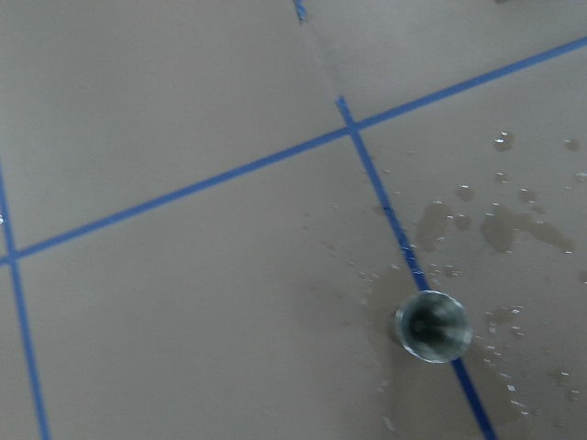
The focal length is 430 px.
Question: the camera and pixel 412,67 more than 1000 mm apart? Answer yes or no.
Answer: No.

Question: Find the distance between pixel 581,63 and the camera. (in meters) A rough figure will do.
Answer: 0.43 m.

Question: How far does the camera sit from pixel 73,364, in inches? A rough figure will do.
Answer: 17 in.

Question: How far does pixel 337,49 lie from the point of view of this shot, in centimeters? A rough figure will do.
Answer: 46 cm.

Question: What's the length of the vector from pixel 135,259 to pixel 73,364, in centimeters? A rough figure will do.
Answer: 12 cm.

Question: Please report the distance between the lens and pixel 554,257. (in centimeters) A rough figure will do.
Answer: 40 cm.

